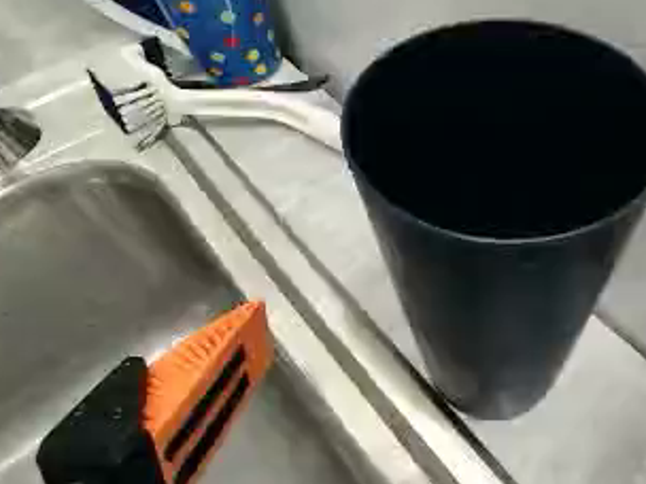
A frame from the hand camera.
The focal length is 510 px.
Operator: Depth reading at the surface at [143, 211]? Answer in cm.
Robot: 42.7 centimeters
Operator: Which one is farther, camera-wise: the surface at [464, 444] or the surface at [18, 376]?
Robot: The surface at [18, 376]
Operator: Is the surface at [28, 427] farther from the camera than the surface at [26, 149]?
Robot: Yes
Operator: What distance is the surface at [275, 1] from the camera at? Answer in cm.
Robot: 41.4 centimeters
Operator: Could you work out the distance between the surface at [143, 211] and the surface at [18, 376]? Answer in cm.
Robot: 18.9 centimeters
